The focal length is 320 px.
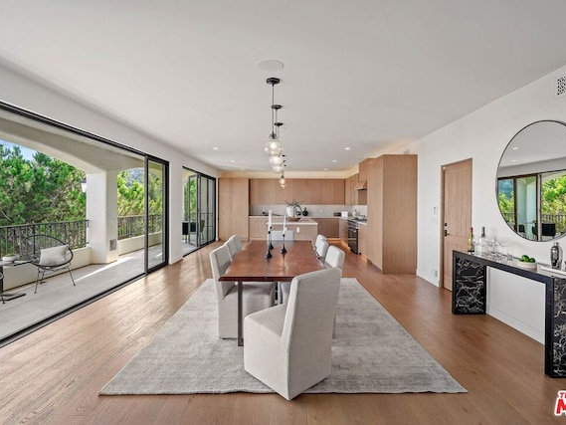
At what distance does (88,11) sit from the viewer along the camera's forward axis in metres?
2.05

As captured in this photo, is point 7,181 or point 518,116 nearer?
point 518,116

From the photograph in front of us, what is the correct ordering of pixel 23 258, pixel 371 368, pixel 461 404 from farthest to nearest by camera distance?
1. pixel 23 258
2. pixel 371 368
3. pixel 461 404

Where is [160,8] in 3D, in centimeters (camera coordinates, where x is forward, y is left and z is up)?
(201, 77, 128)

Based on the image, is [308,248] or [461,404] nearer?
[461,404]

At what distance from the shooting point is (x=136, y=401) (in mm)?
2151

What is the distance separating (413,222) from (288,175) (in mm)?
6447

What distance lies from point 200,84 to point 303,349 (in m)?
2.74

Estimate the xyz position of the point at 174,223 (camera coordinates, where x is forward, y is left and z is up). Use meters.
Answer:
(7.09, 2.40, -0.24)

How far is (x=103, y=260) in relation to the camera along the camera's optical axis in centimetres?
700

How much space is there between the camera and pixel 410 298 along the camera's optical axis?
14.8ft

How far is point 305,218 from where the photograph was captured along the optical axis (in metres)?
9.85

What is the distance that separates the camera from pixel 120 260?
7444mm

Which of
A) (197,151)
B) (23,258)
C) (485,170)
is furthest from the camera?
(197,151)

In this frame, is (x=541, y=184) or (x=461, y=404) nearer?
(x=461, y=404)

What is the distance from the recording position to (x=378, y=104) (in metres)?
3.93

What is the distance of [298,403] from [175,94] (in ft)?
10.8

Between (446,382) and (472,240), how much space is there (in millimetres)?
2261

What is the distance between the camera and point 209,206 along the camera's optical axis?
1064cm

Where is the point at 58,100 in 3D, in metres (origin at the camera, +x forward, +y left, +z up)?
(3.57, 2.51, 1.25)

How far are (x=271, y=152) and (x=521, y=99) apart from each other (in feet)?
8.96

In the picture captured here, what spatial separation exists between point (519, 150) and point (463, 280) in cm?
160

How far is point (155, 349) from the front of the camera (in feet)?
9.46
